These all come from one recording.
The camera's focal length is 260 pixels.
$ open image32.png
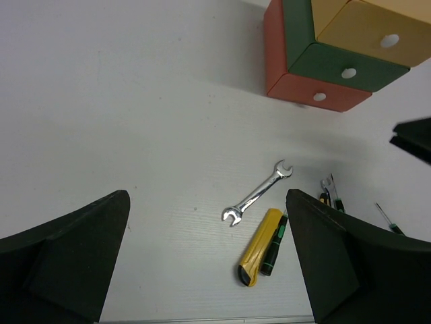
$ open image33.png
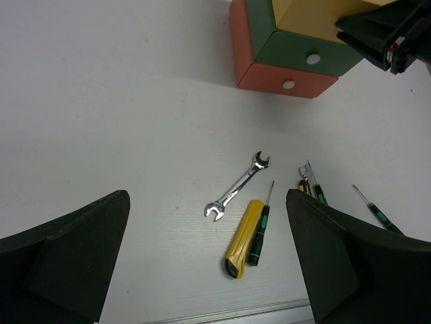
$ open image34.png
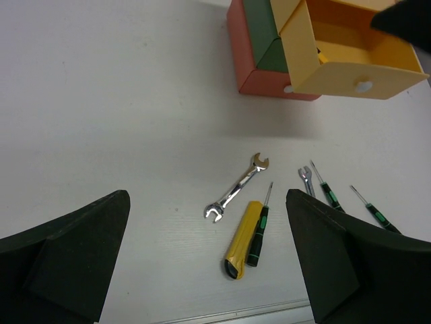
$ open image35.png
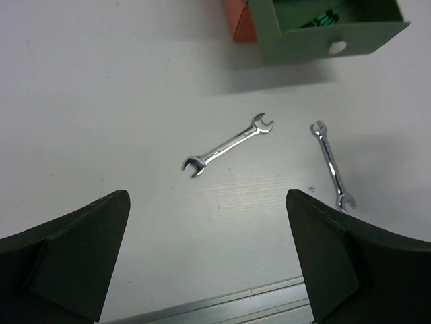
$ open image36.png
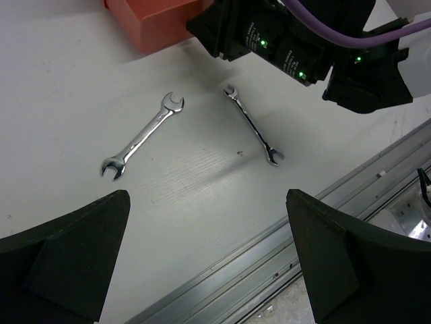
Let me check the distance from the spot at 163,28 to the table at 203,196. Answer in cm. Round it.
24 centimeters.
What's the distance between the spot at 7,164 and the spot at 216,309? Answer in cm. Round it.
31 centimeters.
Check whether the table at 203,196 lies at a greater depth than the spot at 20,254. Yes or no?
Yes.
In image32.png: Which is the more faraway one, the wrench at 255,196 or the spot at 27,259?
The wrench at 255,196.
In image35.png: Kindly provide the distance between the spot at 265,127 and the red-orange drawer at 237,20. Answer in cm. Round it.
17 centimeters.
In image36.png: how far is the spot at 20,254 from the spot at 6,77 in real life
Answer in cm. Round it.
36 centimeters.
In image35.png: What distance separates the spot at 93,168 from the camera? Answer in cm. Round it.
34 centimeters.
